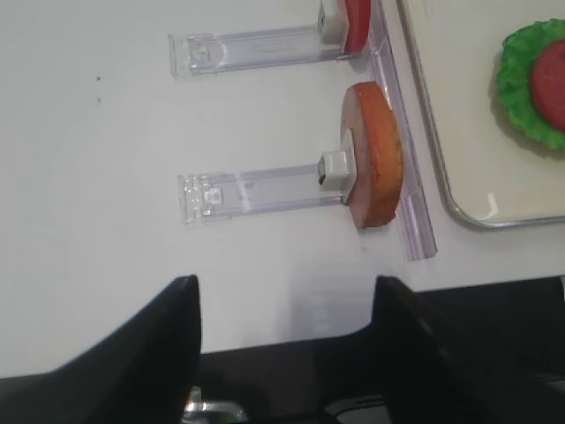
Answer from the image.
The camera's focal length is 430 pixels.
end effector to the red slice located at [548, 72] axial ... 24 cm
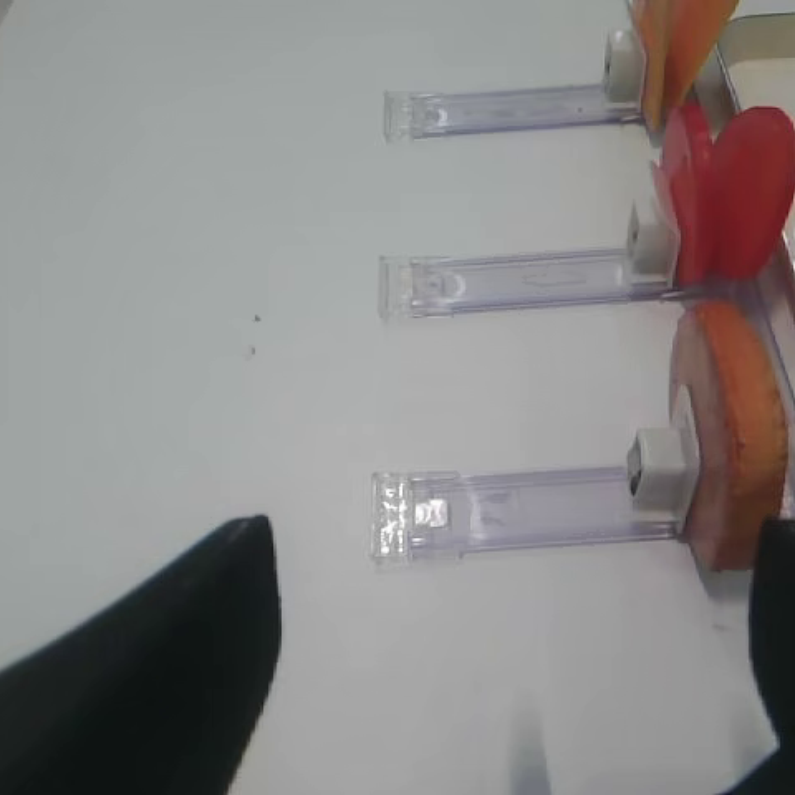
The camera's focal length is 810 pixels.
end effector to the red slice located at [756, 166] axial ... 25 cm
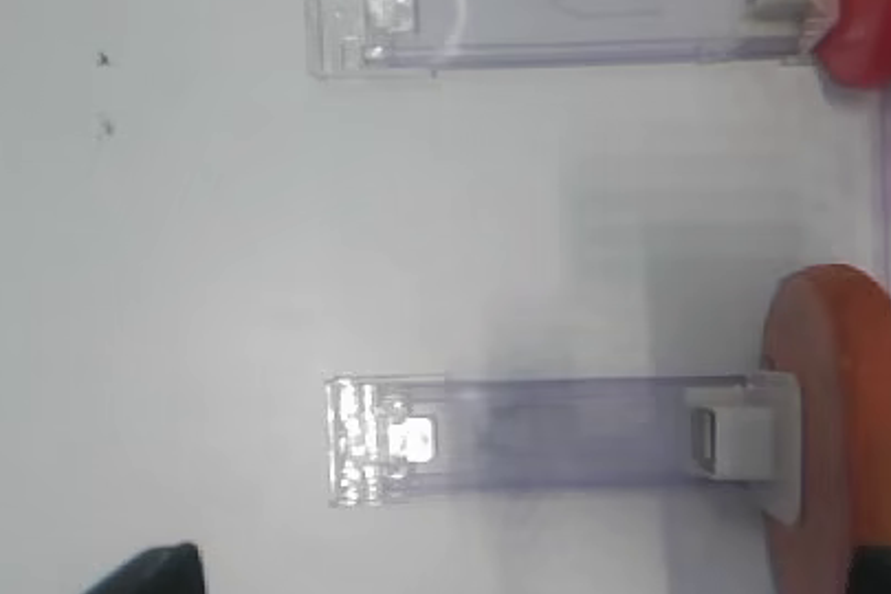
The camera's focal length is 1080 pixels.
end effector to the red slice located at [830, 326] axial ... 12 cm
